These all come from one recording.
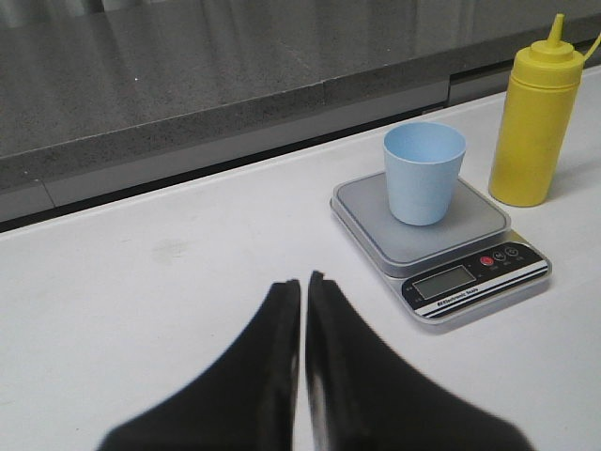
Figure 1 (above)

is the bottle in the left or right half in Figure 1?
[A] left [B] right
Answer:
B
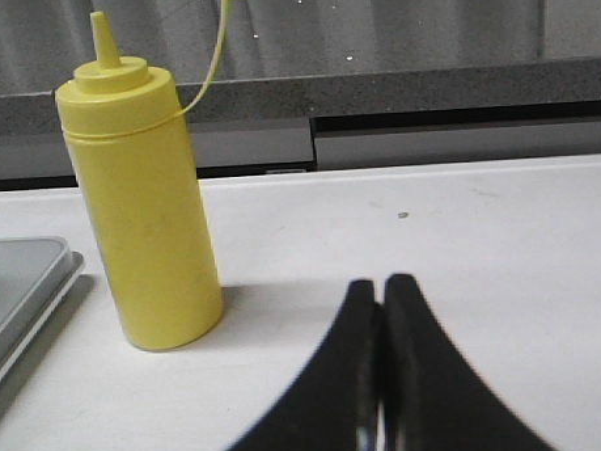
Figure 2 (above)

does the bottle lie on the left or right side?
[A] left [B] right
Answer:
A
